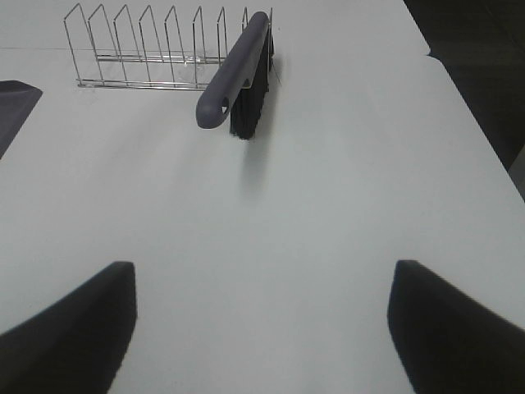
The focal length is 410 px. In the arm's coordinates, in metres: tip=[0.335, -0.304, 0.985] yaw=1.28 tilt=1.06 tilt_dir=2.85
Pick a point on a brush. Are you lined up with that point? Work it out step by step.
Brush: pixel (239, 74)
Where the gripper would land if lowered vertically: below the picture
Offset right in the picture ~ -0.017 m
Offset up in the picture ~ 0.321 m
Picture right, in the arm's axes = (cos(yaw), sin(yaw)) = (cos(1.28), sin(1.28)) = (0.287, 0.958)
Picture up, in the arm's axes = (-sin(yaw), cos(yaw)) = (-0.958, 0.287)
Move = offset right * picture right + offset up * picture up = -0.017 * (0.287, 0.958) + 0.321 * (-0.958, 0.287) = (-0.312, 0.076) m
Goal = tip + move = (0.335, -0.304) + (-0.312, 0.076) = (0.023, -0.228) m
Length of the move = sqrt((-0.312)**2 + 0.076**2) = 0.321 m
Lined up (within 0.02 m)? 0.321 >= 0.02, so no
